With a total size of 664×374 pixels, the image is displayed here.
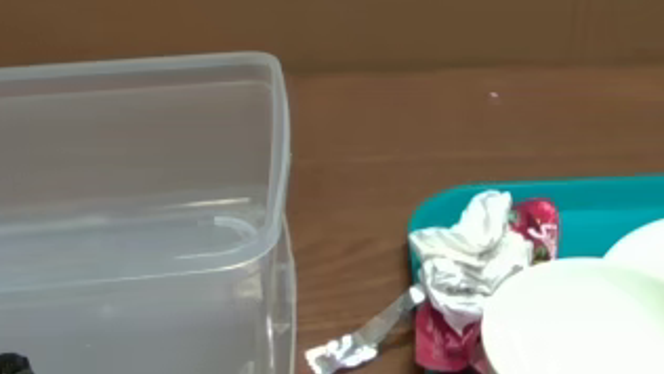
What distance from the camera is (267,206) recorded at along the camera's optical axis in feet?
0.832

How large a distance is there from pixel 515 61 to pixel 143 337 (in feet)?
1.518

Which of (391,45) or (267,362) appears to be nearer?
(267,362)

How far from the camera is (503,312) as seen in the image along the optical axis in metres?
0.225

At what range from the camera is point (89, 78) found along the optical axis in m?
0.377

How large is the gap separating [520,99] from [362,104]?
0.424 ft

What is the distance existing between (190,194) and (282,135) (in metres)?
0.136

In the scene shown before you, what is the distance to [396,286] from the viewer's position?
36.8 cm

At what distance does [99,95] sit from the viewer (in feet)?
1.251

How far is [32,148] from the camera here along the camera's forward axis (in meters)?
0.397

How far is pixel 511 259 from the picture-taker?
0.329m

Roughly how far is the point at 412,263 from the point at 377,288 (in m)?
0.029

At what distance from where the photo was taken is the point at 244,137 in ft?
1.296

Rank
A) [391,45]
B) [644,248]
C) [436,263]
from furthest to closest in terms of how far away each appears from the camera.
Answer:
[391,45] → [644,248] → [436,263]

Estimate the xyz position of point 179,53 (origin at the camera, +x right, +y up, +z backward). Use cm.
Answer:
(-13.9, 12.3, -62.9)

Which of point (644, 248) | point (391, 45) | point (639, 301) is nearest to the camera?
point (639, 301)

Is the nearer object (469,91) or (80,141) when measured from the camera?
(80,141)

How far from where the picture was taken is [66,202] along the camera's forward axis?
1.371ft

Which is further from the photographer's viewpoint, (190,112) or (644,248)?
(190,112)

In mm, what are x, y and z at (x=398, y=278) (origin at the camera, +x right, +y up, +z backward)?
(36, -49, -373)

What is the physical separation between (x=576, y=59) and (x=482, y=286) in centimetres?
36.4

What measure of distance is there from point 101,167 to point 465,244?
217 mm

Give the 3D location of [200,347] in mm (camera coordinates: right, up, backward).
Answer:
(-47, -58, -254)
